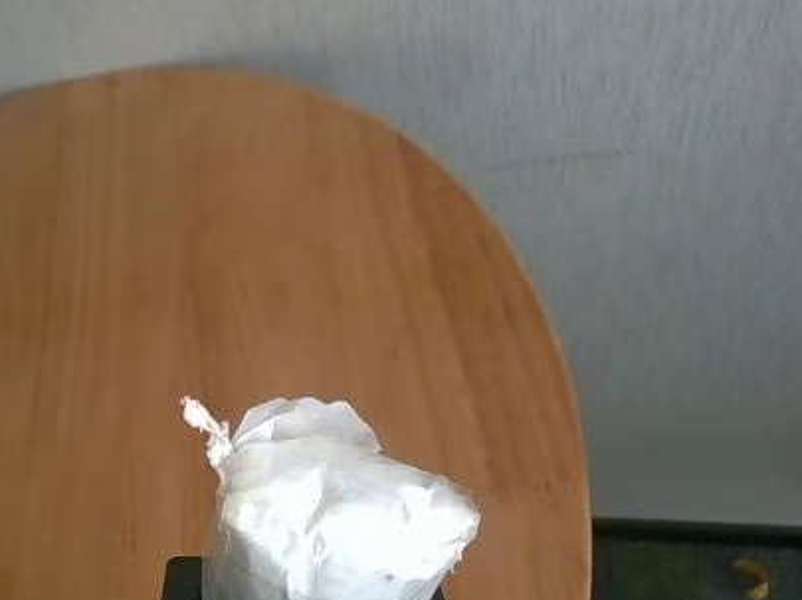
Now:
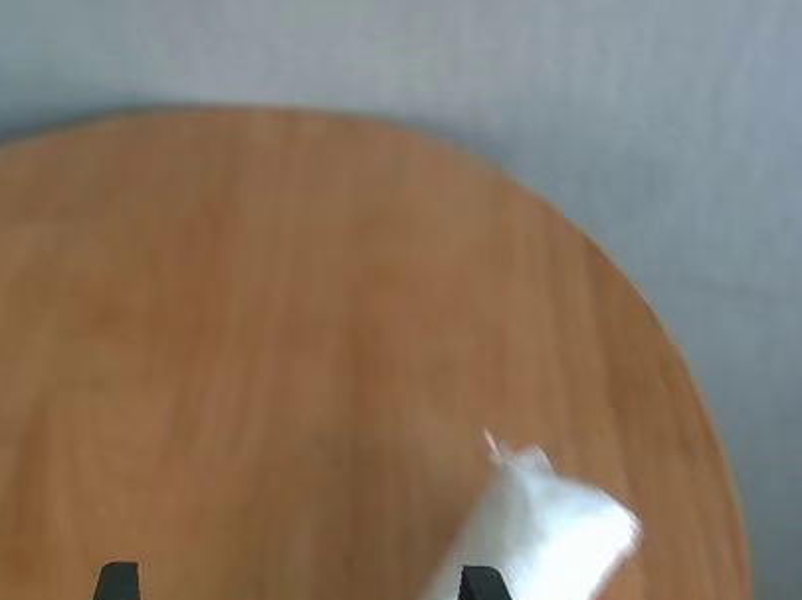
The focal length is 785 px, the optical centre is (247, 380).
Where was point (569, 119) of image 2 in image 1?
[372, 23]
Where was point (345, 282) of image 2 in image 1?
[179, 232]
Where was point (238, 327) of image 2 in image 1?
[84, 301]
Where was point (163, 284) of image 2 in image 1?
[8, 275]
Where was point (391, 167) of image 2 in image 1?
[209, 109]
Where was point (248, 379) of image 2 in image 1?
[99, 348]
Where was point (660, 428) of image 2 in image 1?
[485, 303]
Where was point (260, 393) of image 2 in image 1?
[111, 359]
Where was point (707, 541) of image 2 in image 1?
[539, 400]
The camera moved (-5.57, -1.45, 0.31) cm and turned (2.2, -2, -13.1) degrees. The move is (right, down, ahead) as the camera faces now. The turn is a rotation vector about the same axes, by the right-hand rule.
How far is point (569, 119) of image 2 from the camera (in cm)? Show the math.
In image 1: (372, 23)
Lens distortion: small
Without the rotation = (372, 23) rotated by (-2.2, 2, 13.1) degrees = (472, 96)
Disparity in x = 472 - 569 = -97 px
Pixels from centre = 472 - 247 = 225 px
Depth = (focal length * move right - pixels from centre * move ahead) / disparity = (785 * (-5.57) - 225 * 0.31) / (-97) = (-4372.45 - 69.75) / (-97) = -4442.2 / (-97) = 45.8 cm
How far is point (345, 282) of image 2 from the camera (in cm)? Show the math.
In image 1: (179, 232)
Lens distortion: small
Without the rotation = (179, 232) rotated by (-2.2, 2, 13.1) degrees = (238, 255)
Disparity in x = 238 - 345 = -107 px
Pixels from centre = 238 - 247 = -9 px
Depth = (focal length * move right - pixels from centre * move ahead) / disparity = (785 * (-5.57) - (-9) * 0.31) / (-107) = (-4372.45 - (-2.79)) / (-107) = -4369.66 / (-107) = 40.8 cm
